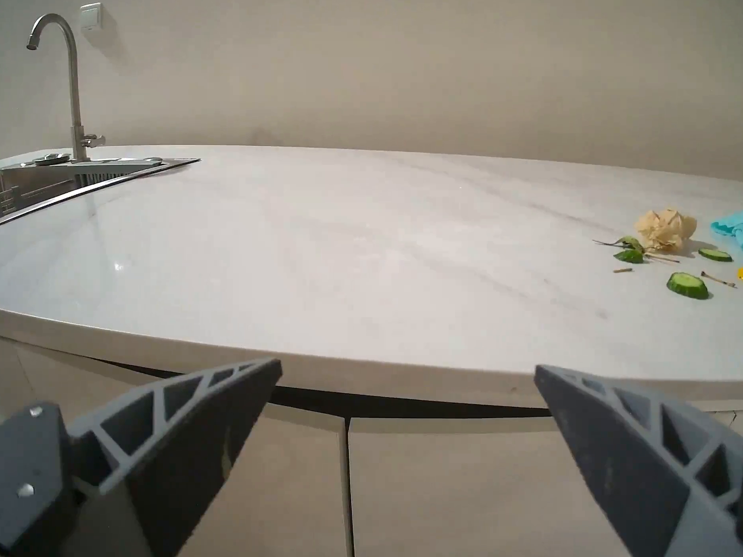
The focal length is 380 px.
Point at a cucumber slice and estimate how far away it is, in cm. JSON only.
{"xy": [690, 286], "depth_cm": 25.0}
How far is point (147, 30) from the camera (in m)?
0.940
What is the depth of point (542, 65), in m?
0.983
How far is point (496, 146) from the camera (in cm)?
106.6
